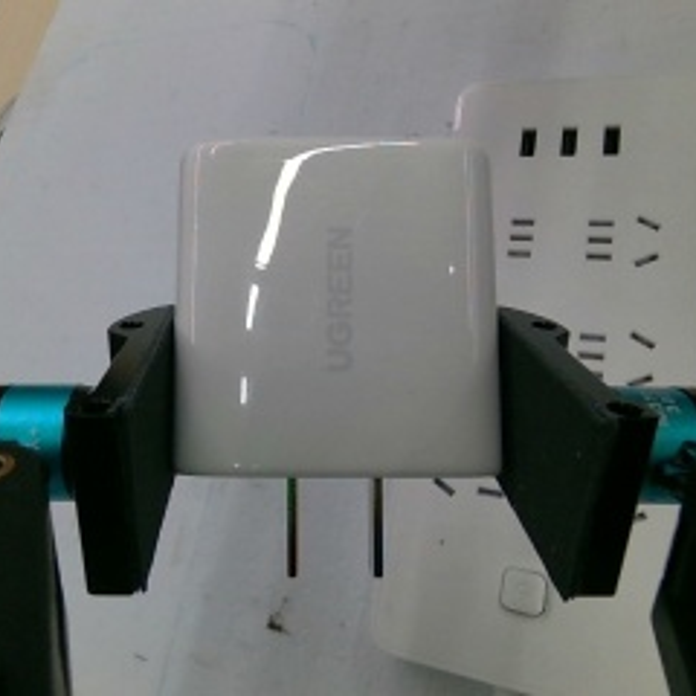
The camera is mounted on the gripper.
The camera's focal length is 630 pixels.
Q: What's the minimum gripper opening that fits around the white charger block at column 337, row 311?
A: 42mm
